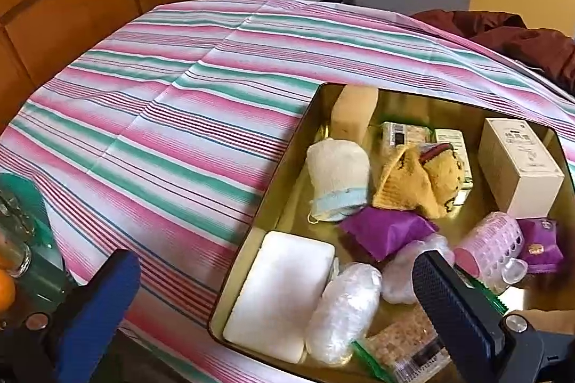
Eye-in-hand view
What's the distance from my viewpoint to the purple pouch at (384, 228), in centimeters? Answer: about 22.9 centimeters
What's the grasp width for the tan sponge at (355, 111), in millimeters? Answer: about 38 millimeters
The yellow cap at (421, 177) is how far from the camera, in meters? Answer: about 0.226 meters
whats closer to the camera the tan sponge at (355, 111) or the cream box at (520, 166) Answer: the cream box
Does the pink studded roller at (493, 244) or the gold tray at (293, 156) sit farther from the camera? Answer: the gold tray
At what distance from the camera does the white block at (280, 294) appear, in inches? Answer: about 8.7 inches
